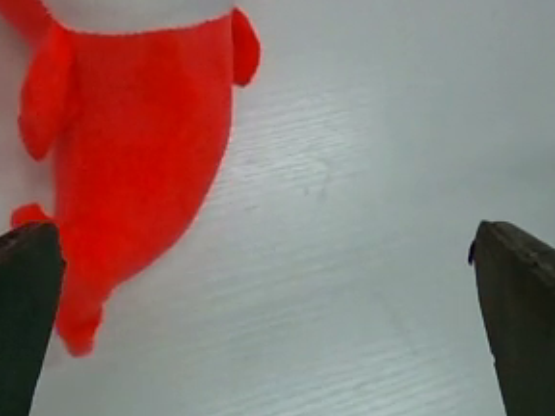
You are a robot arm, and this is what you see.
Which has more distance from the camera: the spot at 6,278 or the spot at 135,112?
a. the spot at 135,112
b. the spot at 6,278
a.
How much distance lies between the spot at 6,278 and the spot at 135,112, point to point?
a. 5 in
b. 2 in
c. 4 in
a.
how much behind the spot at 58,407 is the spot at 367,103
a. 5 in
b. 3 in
b.
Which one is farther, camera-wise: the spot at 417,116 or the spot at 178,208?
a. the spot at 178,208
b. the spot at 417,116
b.
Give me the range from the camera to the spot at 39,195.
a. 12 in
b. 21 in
a.
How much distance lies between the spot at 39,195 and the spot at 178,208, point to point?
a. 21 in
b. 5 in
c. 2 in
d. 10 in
c.
